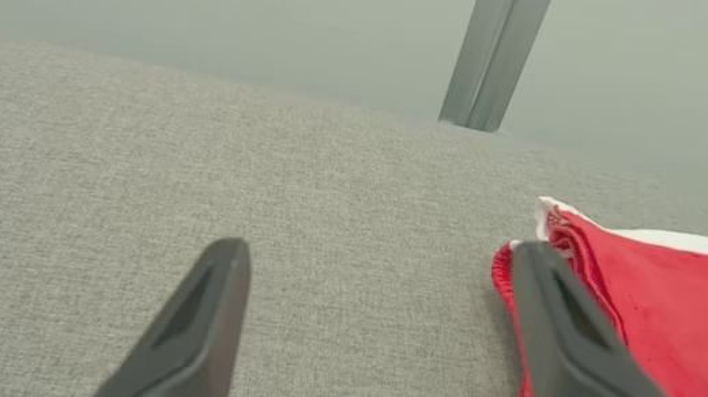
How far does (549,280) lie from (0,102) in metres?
0.34

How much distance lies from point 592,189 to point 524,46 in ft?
1.19

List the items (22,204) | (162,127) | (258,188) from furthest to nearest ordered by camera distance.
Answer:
(162,127)
(258,188)
(22,204)

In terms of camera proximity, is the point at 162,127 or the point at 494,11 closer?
the point at 162,127

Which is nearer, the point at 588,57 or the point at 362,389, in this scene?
the point at 362,389

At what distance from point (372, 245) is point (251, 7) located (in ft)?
1.58

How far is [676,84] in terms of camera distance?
0.76 m

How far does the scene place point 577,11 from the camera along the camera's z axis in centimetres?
71.4

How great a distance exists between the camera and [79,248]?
26.2 cm

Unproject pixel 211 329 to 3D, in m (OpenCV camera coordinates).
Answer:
(-0.018, 0.016, 0.083)

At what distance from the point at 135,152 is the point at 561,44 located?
549 mm

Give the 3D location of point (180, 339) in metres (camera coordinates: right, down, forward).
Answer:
(-0.021, 0.017, 0.081)

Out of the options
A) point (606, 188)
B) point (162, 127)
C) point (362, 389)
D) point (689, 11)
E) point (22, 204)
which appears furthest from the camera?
point (689, 11)

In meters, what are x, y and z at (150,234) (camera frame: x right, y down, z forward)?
(-0.085, 0.015, 0.278)

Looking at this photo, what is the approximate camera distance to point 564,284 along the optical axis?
92 millimetres

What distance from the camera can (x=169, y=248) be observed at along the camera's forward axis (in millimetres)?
272

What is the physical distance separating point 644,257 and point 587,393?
0.658 feet

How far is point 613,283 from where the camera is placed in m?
0.23

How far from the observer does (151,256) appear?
0.27 meters

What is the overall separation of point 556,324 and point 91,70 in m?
0.39

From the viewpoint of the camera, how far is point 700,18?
2.343 feet

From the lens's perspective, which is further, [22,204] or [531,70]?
[531,70]

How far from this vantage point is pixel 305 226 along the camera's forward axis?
1.001ft
